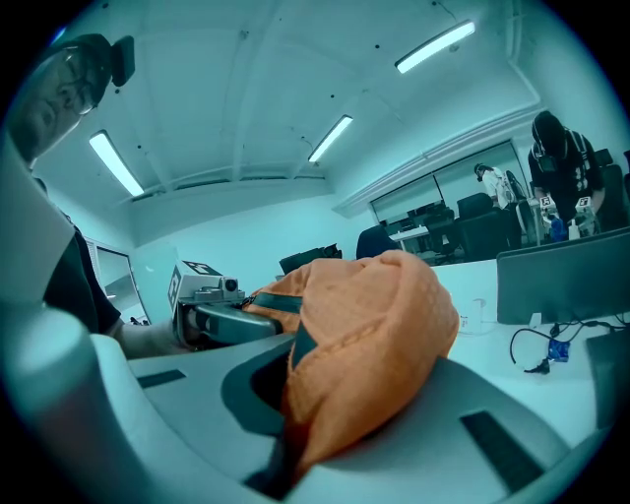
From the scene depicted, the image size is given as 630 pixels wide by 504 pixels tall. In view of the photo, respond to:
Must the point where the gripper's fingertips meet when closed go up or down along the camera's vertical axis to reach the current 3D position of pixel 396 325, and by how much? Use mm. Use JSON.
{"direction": "up", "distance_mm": 20}

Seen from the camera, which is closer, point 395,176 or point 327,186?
point 395,176

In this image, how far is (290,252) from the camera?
3122 millimetres

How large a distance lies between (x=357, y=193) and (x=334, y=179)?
3.516 feet

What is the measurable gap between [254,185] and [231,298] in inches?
142.10

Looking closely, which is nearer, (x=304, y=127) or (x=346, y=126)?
(x=346, y=126)

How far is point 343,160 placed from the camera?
11.520 feet

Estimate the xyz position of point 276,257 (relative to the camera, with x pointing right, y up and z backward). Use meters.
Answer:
(-0.829, -0.047, -2.956)

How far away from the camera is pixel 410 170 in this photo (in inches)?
98.14

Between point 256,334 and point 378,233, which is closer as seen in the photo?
point 256,334

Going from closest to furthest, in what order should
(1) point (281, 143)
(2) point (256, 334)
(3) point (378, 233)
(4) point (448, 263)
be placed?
(2) point (256, 334)
(3) point (378, 233)
(4) point (448, 263)
(1) point (281, 143)

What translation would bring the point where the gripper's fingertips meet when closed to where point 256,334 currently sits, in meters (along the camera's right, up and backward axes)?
(-0.045, -0.015, -0.008)

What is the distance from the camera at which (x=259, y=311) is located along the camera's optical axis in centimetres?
13.6

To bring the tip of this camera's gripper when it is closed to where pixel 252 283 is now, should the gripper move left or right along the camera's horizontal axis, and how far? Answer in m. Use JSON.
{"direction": "left", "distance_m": 1.197}

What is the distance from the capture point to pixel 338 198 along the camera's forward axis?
4080mm

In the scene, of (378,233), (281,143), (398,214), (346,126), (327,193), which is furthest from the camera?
(327,193)

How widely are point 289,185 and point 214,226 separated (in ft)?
6.71

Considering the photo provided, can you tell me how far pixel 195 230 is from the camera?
2.35 metres

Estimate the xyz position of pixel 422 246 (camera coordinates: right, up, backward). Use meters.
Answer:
(2.605, 0.211, -3.216)

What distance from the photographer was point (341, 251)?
2.50m

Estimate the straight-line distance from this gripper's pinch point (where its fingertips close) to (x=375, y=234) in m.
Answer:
1.43

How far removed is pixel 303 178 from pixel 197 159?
8.426ft

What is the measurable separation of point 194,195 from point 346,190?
3.62 meters

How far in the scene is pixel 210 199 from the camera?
2.59 metres

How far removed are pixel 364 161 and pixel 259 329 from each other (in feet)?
12.90

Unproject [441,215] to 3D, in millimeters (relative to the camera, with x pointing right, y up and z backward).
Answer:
(1970, 635, -1911)

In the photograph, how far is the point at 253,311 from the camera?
0.14 m
